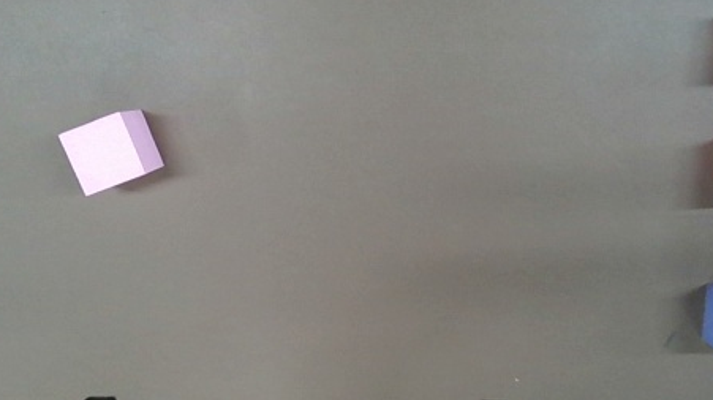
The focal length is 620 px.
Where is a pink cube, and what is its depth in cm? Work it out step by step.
Position in the image: (113, 149)
Opposite edges: (73, 165), (151, 134)
Apparent span = √((151 - 73)² + (165 - 134)²) = 84 px
Physical span ≈ 7.6 cm
Distance = focal length · physical span / apparent span = 620 · 7.6 / 84 = 56.1 cm
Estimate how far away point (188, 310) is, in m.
0.636
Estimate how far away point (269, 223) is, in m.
0.617
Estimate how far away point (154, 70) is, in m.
0.593
